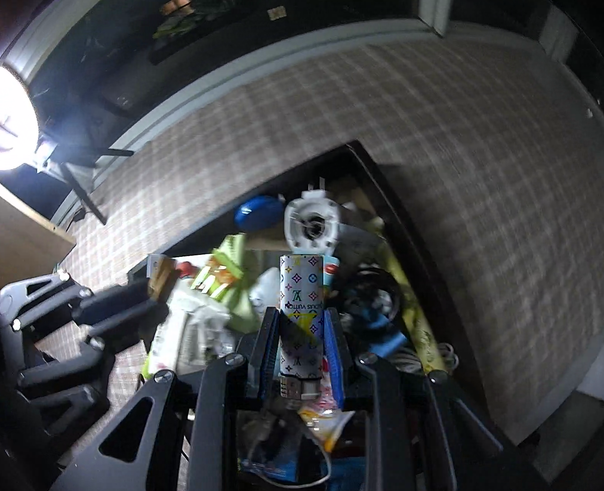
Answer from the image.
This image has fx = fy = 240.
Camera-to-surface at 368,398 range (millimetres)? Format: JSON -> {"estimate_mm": 61}
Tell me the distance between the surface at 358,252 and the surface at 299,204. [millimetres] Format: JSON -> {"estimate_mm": 64}
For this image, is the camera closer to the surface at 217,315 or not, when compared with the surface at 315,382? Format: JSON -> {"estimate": false}
